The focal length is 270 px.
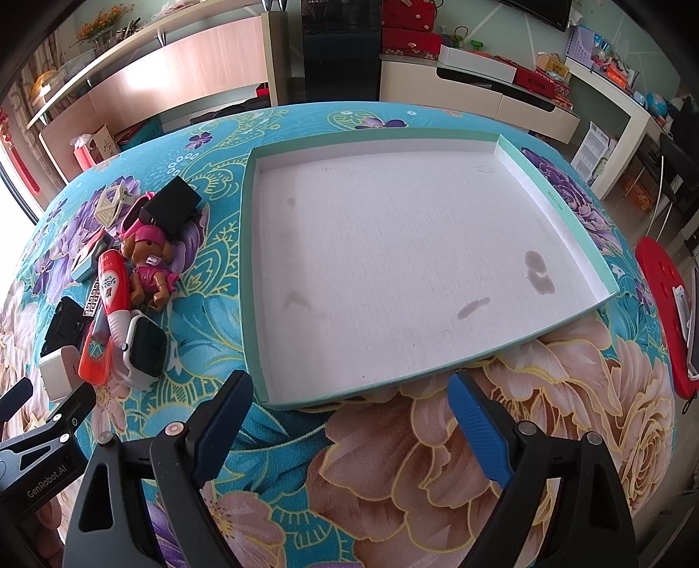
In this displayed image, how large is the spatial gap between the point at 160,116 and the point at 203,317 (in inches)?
72.48

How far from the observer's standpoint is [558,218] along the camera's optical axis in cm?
20.3

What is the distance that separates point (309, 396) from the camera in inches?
5.77

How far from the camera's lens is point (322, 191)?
22.5cm

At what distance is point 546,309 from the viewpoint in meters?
0.17

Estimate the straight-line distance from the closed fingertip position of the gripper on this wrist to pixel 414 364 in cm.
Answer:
4.6

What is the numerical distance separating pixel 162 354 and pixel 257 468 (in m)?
0.10

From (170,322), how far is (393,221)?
0.627 ft

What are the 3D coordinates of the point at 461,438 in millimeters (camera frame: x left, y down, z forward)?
(-66, 80, 132)

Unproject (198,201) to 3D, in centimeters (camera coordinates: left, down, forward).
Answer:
(14.2, -9.4, 21.3)

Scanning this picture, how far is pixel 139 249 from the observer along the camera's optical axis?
0.17m

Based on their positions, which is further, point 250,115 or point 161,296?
point 250,115

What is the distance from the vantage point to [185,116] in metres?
1.14

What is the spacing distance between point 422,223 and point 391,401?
0.457 ft

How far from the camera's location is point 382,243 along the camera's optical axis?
19.6cm

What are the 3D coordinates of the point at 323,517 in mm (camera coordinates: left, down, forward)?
(13, 119, 111)

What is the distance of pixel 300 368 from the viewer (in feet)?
0.51

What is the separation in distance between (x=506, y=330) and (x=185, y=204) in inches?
11.22

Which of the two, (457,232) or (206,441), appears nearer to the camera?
(206,441)

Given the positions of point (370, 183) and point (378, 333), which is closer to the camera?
point (378, 333)

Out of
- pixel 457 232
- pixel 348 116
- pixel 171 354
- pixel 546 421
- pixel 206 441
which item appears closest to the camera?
pixel 206 441

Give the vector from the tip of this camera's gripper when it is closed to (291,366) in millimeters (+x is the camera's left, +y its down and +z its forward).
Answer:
(35, 3, 25)

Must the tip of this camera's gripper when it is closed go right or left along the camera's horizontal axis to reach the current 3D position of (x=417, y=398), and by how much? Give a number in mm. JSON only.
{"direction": "right", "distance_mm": 40}

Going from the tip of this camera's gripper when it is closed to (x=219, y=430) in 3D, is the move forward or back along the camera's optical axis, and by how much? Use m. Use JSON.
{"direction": "back", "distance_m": 0.055}

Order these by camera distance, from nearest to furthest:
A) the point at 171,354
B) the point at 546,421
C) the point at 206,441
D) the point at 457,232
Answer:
1. the point at 206,441
2. the point at 546,421
3. the point at 171,354
4. the point at 457,232

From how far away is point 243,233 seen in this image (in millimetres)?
173

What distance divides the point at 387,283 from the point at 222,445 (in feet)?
0.46
